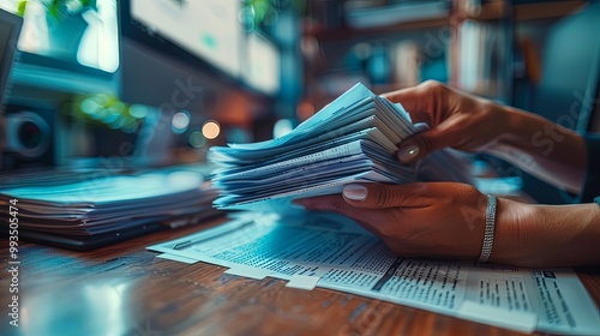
Operator: Depth reading at the silver bracelet?
Robot: 37.4 cm.
